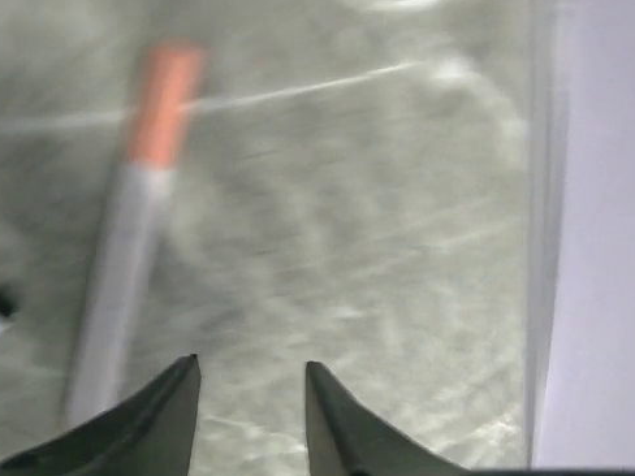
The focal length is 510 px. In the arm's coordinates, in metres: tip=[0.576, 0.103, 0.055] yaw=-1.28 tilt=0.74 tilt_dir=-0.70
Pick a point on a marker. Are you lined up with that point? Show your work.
Marker: at (125, 255)
Going straight down, the gripper lands at: (189, 319)
Gap right in the picture ≈ -0.020 m
Gap up in the picture ≈ 0.029 m
Picture right, in the arm's axes = (cos(yaw), sin(yaw)) = (cos(-1.28), sin(-1.28)) = (0.287, -0.958)
Picture up, in the arm's axes = (-sin(yaw), cos(yaw)) = (0.958, 0.287)
Move = gap right × picture right + gap up × picture up = -0.020 × (0.287, -0.958) + 0.029 × (0.958, 0.287) = (0.022, 0.027) m
Target = tip + move = (0.576, 0.103) + (0.022, 0.027) = (0.598, 0.130) m
Distance to move = √(0.022² + 0.027²) = 0.035 m
Lined up (within 0.02 m)? 0.035 ≥ 0.02, so no
